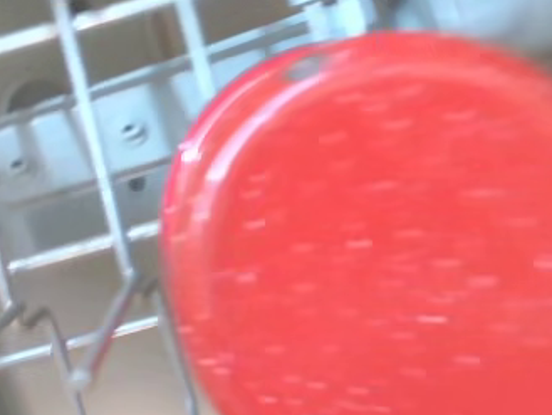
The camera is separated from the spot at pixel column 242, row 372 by 173 mm.
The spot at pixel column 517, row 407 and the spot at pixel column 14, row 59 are 257 mm apart.
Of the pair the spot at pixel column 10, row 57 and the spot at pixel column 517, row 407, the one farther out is the spot at pixel column 10, row 57.
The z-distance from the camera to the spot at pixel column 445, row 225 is 170 mm.
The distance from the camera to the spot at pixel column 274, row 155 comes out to 171 mm.
